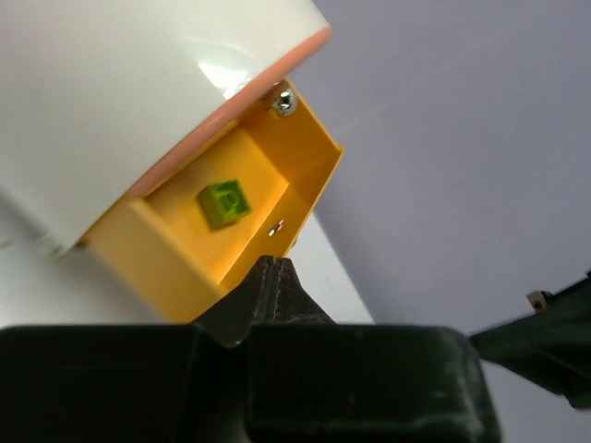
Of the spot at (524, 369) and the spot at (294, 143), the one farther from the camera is the spot at (294, 143).
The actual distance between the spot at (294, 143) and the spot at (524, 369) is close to 26.3 centimeters.
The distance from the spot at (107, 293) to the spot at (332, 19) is 46.8 centimeters.
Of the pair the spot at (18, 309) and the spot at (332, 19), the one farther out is the spot at (332, 19).
